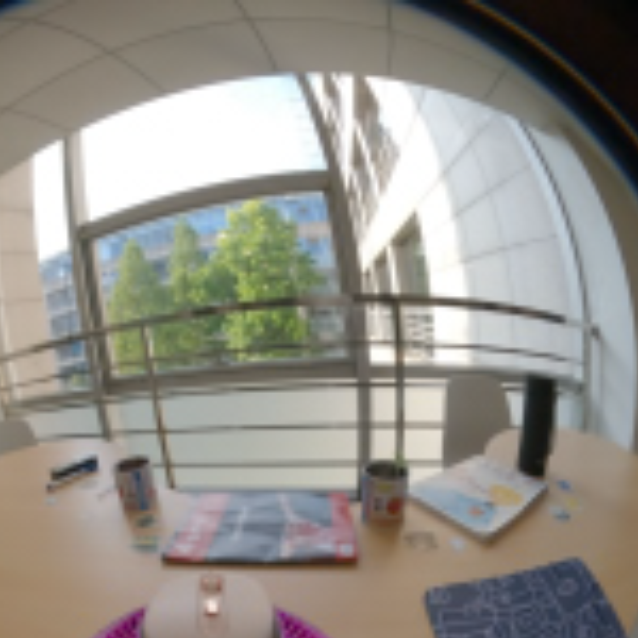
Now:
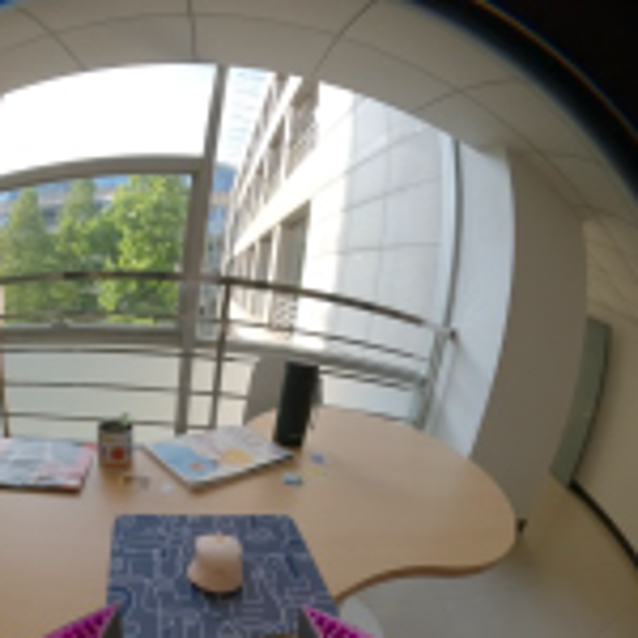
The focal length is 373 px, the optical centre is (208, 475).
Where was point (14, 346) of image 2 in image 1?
[170, 390]
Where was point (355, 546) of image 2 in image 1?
[627, 579]
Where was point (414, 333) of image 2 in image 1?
[561, 334]
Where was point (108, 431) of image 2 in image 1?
[380, 478]
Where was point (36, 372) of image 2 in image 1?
[198, 417]
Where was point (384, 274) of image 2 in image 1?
[519, 275]
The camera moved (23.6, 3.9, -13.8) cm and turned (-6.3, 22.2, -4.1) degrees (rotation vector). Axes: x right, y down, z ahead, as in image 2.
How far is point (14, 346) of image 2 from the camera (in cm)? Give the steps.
Same point in image 1: (170, 390)
Lens distortion: too large to triangulate
Depth by eye ≈ 194.1 cm
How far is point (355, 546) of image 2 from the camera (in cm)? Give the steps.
Same point in image 1: (627, 579)
Lens distortion: too large to triangulate
Depth by eye ≈ 58.5 cm
